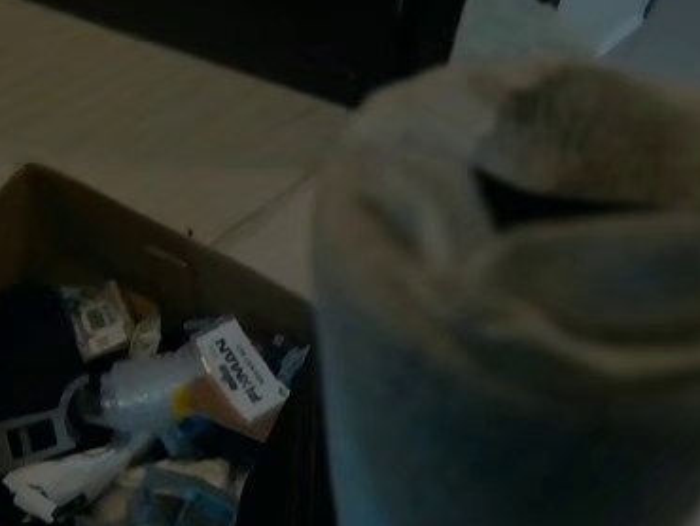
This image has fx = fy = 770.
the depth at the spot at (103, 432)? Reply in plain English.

Judging by eye, the spot at (103, 432) is 65.2 cm from the camera.

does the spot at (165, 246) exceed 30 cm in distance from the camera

Yes.

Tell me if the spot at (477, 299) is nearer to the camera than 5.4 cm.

No.

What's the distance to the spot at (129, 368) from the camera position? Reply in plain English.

The camera sees the spot at (129, 368) at a depth of 64.9 cm.

